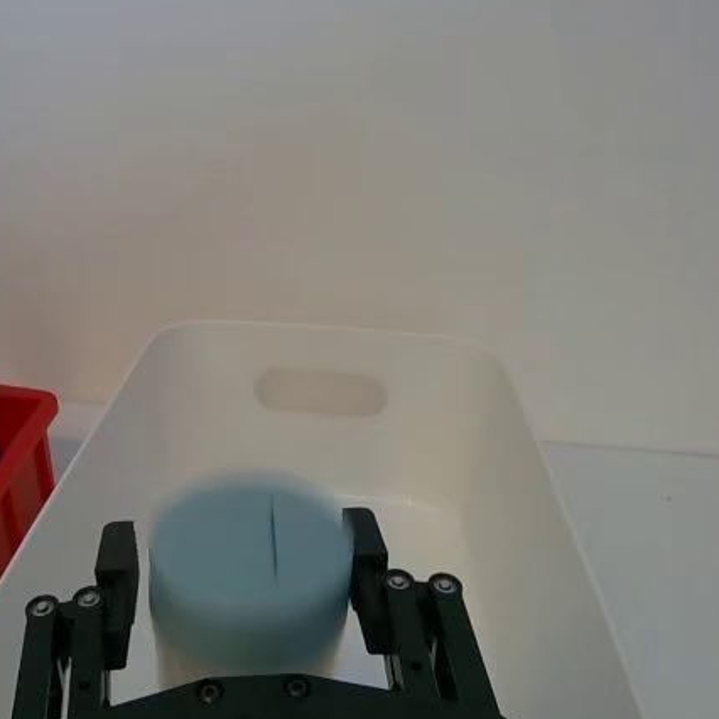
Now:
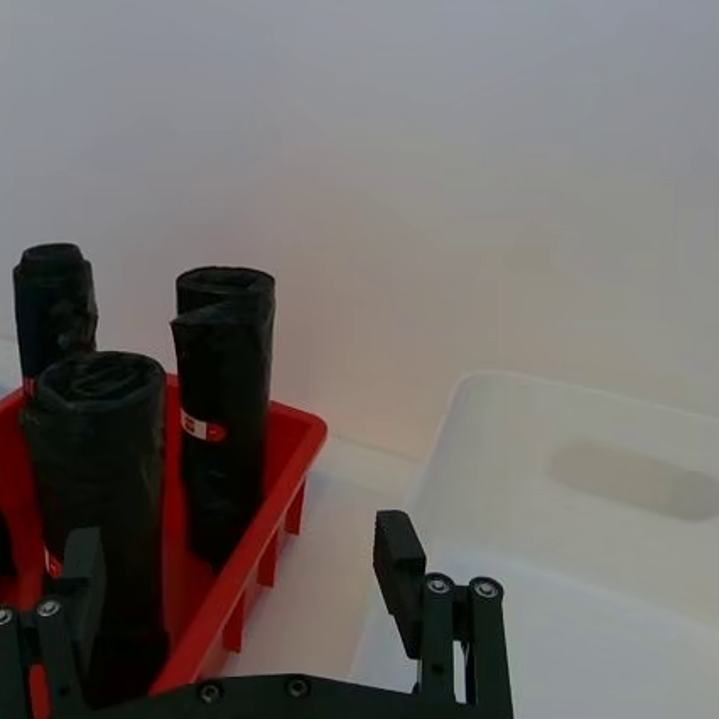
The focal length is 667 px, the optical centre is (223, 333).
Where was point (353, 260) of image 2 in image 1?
[71, 240]
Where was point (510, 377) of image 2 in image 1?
[201, 325]
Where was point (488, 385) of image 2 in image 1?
[183, 336]
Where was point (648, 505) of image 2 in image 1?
[333, 411]
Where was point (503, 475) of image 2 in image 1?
[217, 411]
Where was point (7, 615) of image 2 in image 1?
on the gripper
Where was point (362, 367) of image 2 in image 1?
[104, 336]
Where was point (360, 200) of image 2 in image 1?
[62, 182]
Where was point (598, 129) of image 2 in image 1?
[241, 93]
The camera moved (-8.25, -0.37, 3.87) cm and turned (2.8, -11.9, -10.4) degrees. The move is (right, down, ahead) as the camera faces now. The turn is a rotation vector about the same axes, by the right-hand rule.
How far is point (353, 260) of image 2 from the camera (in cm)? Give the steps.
Match in image 1: (71, 240)
Lens distortion: small
Corrected for the turn = (71, 240) rotated by (-2.8, 11.9, 10.4) degrees = (228, 262)
Parallax in x = 228 - 353 = -125 px
Pixels from centre = 228 - 223 = 5 px
Depth = (focal length × move right - pixels from centre × move ahead) / parallax = (667 × (-8.25) - 5 × 3.87) / (-125) = (-5502.75 - 19.35) / (-125) = -5522.1 / (-125) = 44.2 cm
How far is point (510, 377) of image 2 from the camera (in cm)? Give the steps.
Match in image 1: (201, 325)
Lens distortion: small
Corrected for the turn = (201, 325) rotated by (-2.8, 11.9, 10.4) degrees = (339, 366)
Parallax in x = 339 - 510 = -171 px
Pixels from centre = 339 - 223 = 116 px
Depth = (focal length × move right - pixels from centre × move ahead) / parallax = (667 × (-8.25) - 116 × 3.87) / (-171) = (-5502.75 - 448.92) / (-171) = -5951.67 / (-171) = 34.8 cm
